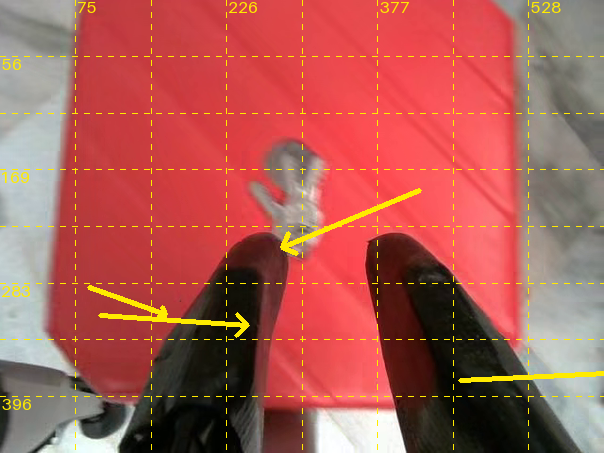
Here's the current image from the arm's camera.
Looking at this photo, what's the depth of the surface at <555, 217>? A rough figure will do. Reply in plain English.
The photo places the surface at <555, 217> at a depth of 26in.
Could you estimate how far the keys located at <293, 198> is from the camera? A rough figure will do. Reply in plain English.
Looking through the camera, the keys located at <293, 198> are about 8in away.
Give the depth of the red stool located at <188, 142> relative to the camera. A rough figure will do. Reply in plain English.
From where the picture was taken, the red stool located at <188, 142> is about 8in away.
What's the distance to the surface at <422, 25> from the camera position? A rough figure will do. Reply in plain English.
The distance between the lens and the surface at <422, 25> is 9in.
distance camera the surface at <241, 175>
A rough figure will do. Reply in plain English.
In this image, the depth of the surface at <241, 175> is roughly 8in.
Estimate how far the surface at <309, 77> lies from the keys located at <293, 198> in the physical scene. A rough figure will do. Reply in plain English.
The surface at <309, 77> lies at a distance from the keys located at <293, 198> of about 3in.
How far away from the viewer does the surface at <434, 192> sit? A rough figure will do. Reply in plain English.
The surface at <434, 192> appears at a camera distance of 8in.
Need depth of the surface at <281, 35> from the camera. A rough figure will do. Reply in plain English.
Seen from the camera, the surface at <281, 35> lies at a depth of 9in.
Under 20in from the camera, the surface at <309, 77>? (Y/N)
Y
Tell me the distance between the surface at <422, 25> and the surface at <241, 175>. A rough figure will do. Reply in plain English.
The distance from the surface at <422, 25> to the surface at <241, 175> is 6in.
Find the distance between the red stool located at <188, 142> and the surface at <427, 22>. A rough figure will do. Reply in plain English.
Taking depth into account, the red stool located at <188, 142> and the surface at <427, 22> are 6in apart.
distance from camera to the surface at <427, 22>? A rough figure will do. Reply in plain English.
The photo places the surface at <427, 22> at a depth of 9in.
